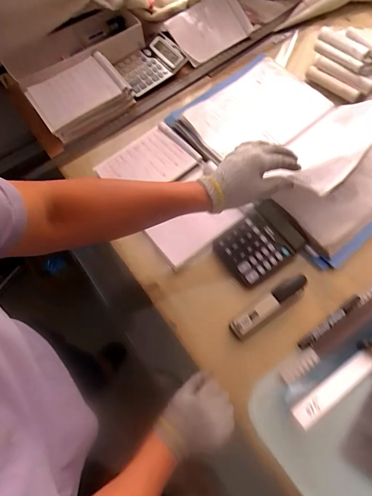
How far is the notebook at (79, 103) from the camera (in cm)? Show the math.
Edge pixels: (41, 119), (122, 76)
Physical span ≈ 20.2 cm
Span in pixels = √((122 − 41)² + (119 − 76)²) = 92 px
Focal length ≈ 320 px
Distance from the camera = focal length × physical span ÷ span in pixels = 320 × 20.2 ÷ 92 = 70.3 cm
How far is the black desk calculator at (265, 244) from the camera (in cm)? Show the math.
Edge pixels: (227, 271), (291, 217)
Physical span ≈ 15.6 cm
Span in pixels = √((291 − 227)² + (271 − 217)²) = 84 px
Distance from the camera = focal length × physical span ÷ span in pixels = 320 × 15.6 ÷ 84 = 59.4 cm
